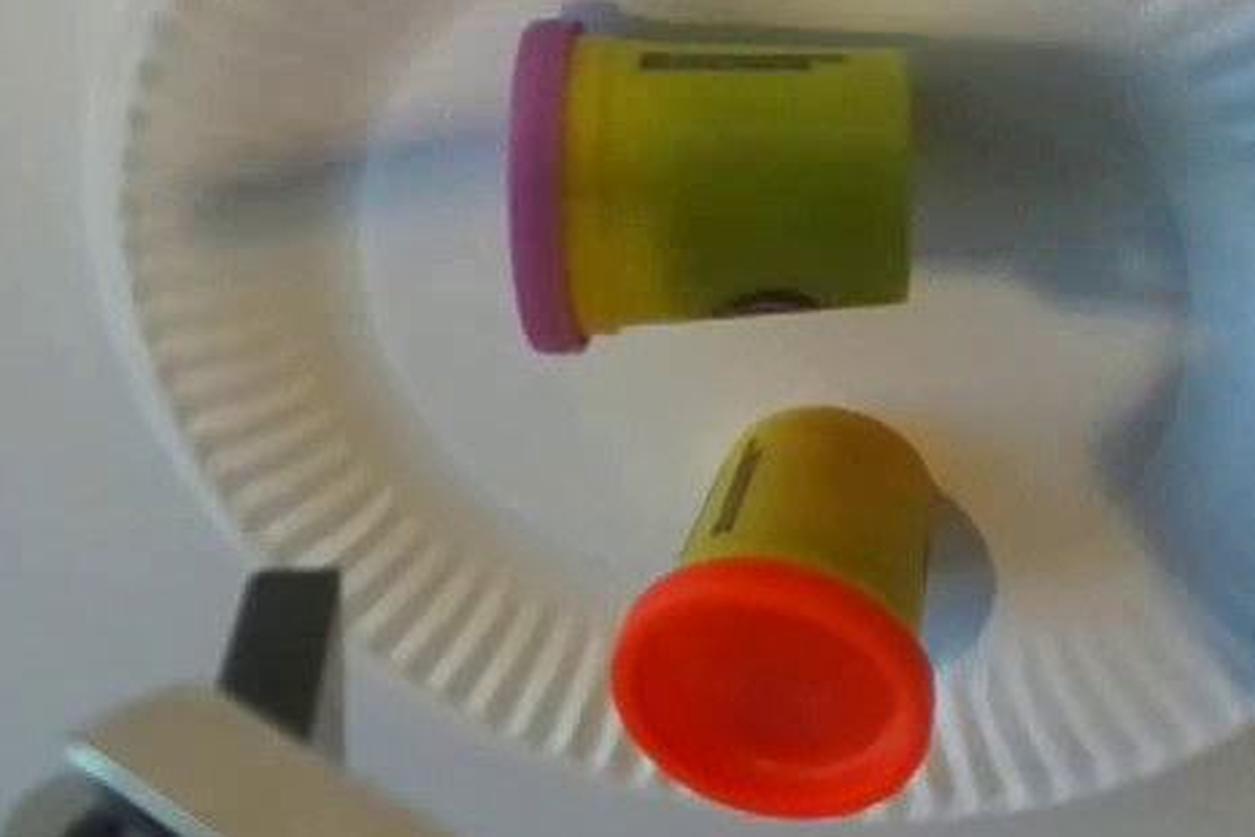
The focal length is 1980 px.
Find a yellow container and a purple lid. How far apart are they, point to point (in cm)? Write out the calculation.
Yellow container: at (778, 697), depth ≈ 30.7 cm
Purple lid: at (538, 76), depth ≈ 27.3 cm
Difference across the image ≈ 9.9 cm
Depth difference = 30.7 - 27.3 = 3.4 cm
Distance = sqrt(difference across the image^2 + depth difference^2) = sqrt(9.9^2 + 3.4^2) = 10.5 cm
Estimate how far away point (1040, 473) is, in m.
0.335
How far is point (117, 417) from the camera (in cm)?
40.0
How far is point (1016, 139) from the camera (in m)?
0.299
